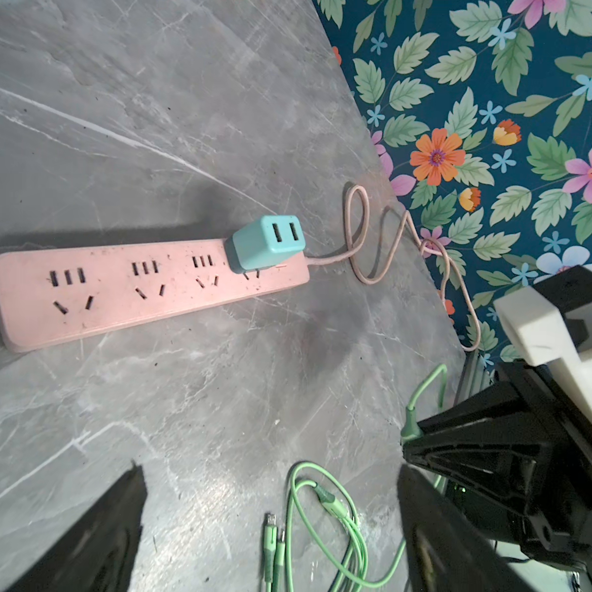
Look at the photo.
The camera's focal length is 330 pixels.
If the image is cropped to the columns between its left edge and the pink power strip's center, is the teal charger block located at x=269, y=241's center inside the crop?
No
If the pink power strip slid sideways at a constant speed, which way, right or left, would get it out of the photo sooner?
Left
